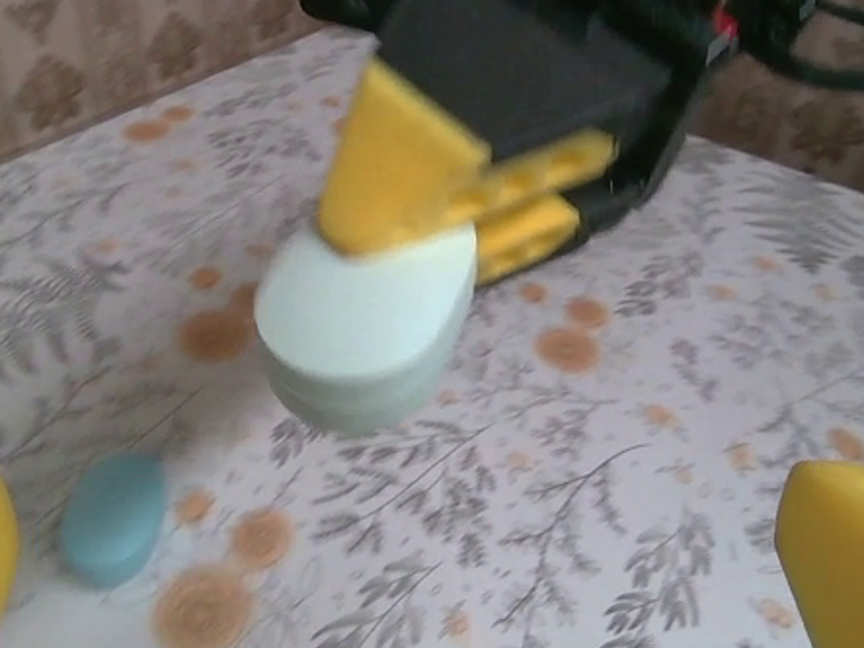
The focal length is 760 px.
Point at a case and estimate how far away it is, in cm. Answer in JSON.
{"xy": [365, 324], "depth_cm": 14.7}
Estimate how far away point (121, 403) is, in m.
0.420
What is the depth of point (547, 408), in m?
0.436
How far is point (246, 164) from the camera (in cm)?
63.0
